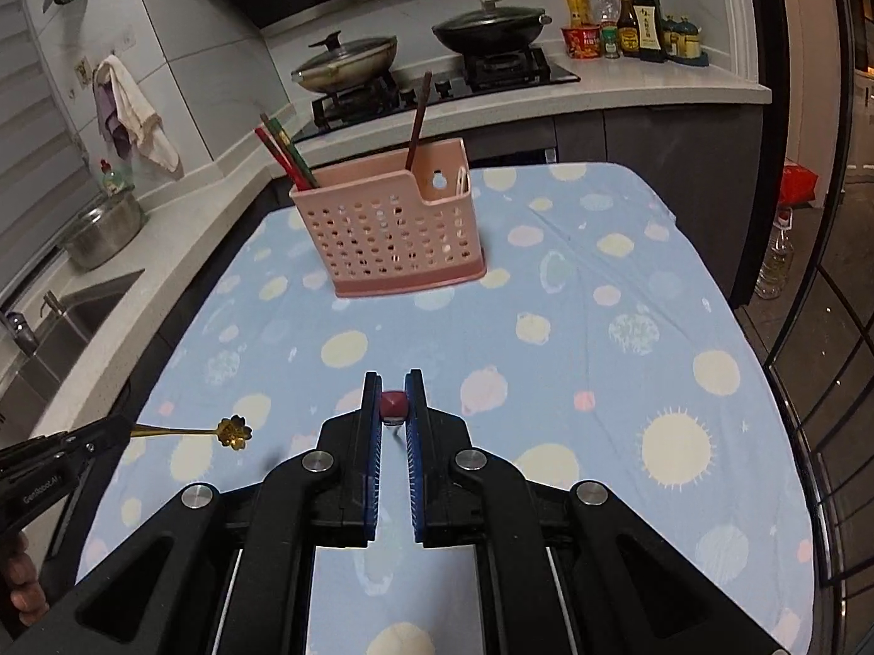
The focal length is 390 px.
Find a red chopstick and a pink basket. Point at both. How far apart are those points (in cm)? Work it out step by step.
Red chopstick: pixel (284, 162), depth ≈ 40.9 cm
Pink basket: pixel (386, 228), depth ≈ 40.4 cm
Difference across the image ≈ 13.8 cm
Depth difference = 40.9 − 40.4 = 0.5 cm
Straight-line distance = √(difference across the image² + depth difference²) = √(13.8² + 0.5²) = 13.8 cm
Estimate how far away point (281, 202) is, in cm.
95.3
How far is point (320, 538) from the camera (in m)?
0.064
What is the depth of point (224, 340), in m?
0.474
